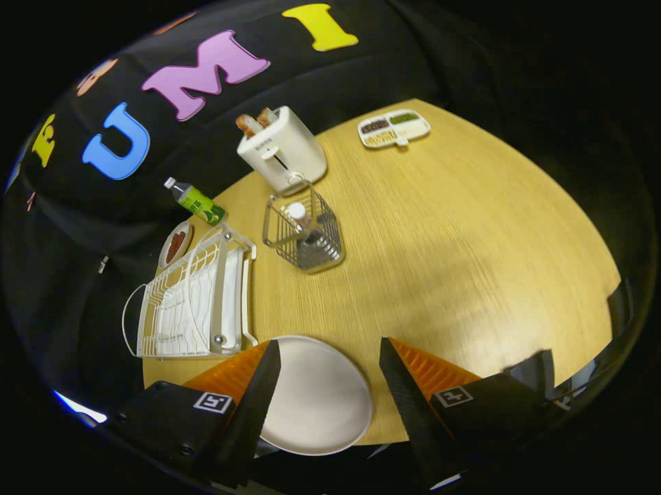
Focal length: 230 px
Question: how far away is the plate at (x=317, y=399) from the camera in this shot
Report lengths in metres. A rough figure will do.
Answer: approx. 0.21 metres

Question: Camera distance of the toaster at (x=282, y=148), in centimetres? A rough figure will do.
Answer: approx. 36 centimetres

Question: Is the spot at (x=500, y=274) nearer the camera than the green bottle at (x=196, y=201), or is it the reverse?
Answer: the spot at (x=500, y=274)

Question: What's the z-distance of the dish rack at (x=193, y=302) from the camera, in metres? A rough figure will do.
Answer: approx. 0.44 metres

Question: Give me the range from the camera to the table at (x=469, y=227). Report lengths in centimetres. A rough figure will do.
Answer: approx. 24 centimetres

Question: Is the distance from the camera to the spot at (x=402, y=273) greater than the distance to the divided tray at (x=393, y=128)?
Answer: no

